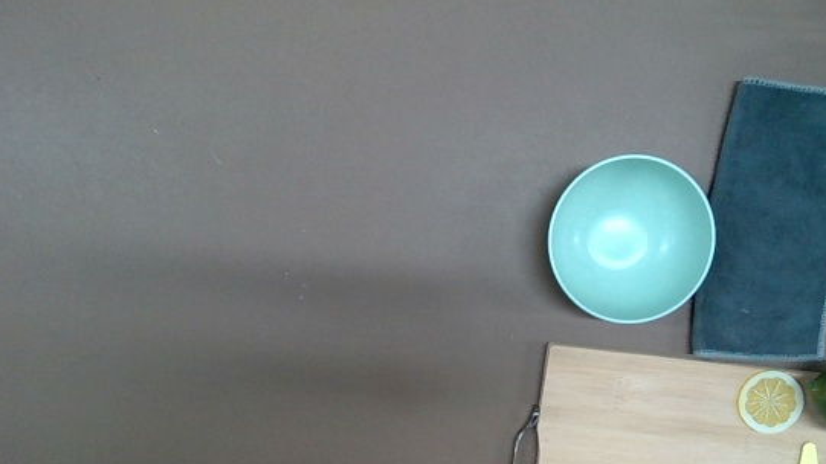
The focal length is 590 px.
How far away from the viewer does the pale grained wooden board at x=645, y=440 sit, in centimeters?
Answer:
53.6 cm.
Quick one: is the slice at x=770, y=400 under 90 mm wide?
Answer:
yes
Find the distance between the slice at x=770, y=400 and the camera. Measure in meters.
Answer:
Estimated at 0.529 m.
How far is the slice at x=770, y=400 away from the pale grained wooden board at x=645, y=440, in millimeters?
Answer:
The distance is about 117 mm.
